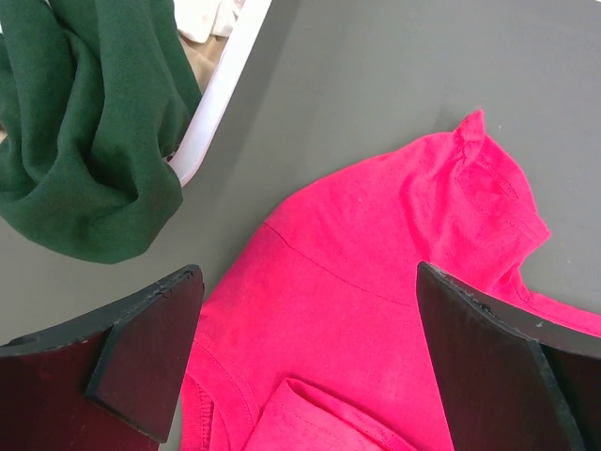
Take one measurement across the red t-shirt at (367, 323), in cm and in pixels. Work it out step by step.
Actual size: about 30.4 cm
Edge pixels: (184, 423), (546, 227)
Size in the image = sqrt((546 - 184)^2 + (423 - 227)^2) = 412 px
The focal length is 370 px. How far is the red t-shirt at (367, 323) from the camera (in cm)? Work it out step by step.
Distance = focal length * actual size / size in the image = 370 * 30.4 / 412 = 27.3 cm
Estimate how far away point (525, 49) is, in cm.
34.1
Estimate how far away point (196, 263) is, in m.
0.280
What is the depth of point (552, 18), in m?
0.351
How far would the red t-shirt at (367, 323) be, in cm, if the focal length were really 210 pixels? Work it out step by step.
Distance = focal length * actual size / size in the image = 210 * 30.4 / 412 = 15.5 cm
